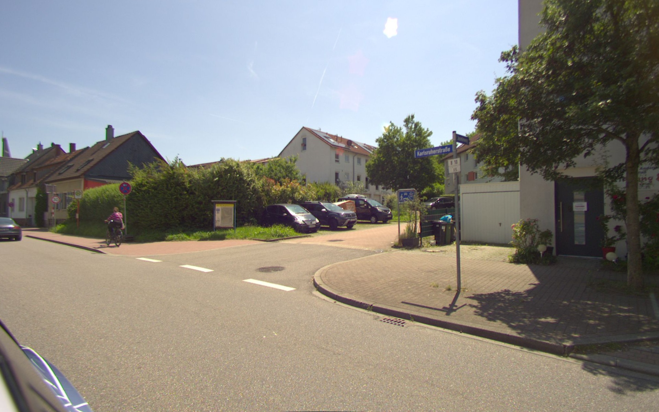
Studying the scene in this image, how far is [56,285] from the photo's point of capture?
7.00m

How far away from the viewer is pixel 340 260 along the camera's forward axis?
32.8ft

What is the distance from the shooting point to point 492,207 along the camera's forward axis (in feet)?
45.3

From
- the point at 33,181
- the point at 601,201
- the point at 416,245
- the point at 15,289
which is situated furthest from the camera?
the point at 33,181

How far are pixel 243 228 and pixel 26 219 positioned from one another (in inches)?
1482

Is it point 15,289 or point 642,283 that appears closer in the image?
point 642,283

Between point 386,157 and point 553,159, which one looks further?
point 386,157

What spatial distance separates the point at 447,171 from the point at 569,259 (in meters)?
45.9

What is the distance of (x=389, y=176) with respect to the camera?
44640 mm

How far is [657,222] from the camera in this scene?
7102mm

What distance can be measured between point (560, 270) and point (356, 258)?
5053 millimetres

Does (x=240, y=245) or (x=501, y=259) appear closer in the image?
(x=501, y=259)

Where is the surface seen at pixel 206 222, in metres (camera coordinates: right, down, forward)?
(-6.48, 0.95, 18.80)

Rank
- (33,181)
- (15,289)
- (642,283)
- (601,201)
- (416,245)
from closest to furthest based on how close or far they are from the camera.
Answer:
1. (642,283)
2. (15,289)
3. (601,201)
4. (416,245)
5. (33,181)

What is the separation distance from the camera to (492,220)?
13.8 metres

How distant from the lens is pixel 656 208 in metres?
6.87

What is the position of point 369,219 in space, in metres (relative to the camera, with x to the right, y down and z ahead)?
(3.25, 1.02, 24.54)

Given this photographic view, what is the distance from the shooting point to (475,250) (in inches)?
450

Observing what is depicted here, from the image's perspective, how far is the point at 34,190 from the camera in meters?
38.8

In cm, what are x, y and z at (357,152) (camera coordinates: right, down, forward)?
(525, -788, 5367)

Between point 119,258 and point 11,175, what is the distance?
154 feet

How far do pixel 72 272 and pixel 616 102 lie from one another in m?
11.6

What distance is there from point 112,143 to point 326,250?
111 feet
